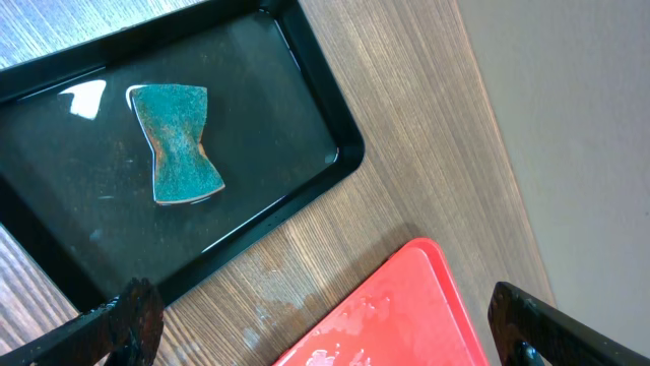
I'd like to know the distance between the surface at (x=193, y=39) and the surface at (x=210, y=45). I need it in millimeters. 15
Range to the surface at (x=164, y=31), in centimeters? 26.1
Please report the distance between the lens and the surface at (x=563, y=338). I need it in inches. 2.6
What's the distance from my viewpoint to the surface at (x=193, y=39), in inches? 11.3
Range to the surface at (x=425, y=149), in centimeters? 43.4
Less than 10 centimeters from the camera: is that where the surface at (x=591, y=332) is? Yep
